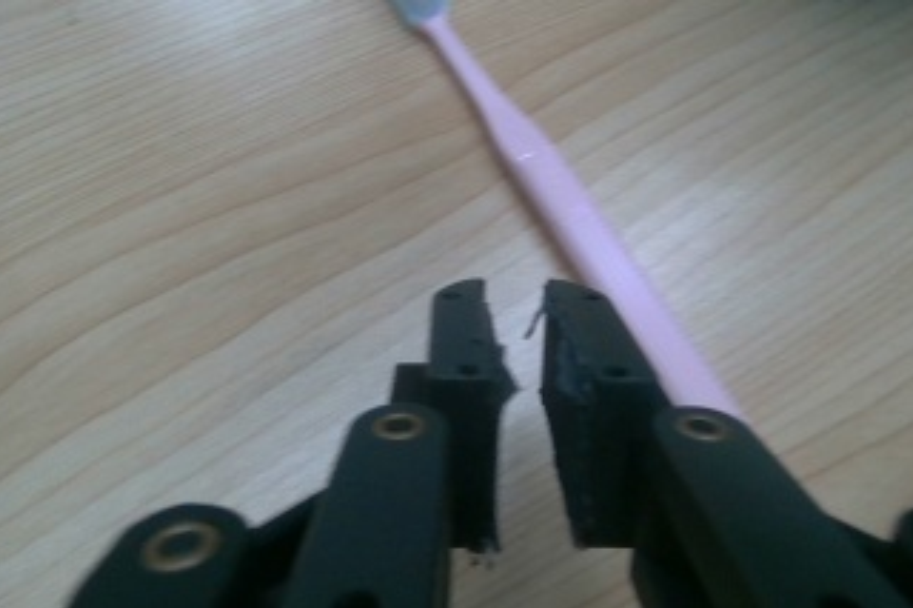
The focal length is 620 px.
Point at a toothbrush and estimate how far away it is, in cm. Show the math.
Pixel: (537, 164)
Endpoints: (546, 222), (586, 194)
Size in the image = √((586 - 546)² + (222 - 194)²) = 49 px
Physical size ≈ 1.2 cm
Depth = focal length · physical size / size in the image = 620 · 1.2 / 49 = 15.2 cm
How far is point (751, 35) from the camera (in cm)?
18.1
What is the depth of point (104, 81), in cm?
16.1
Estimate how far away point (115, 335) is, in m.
0.13
